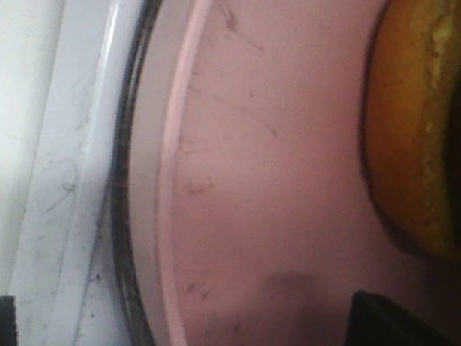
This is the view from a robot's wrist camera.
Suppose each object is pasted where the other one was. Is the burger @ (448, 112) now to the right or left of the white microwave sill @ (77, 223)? Left
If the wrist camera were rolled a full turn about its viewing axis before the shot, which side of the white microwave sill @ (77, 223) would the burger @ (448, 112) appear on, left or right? Right
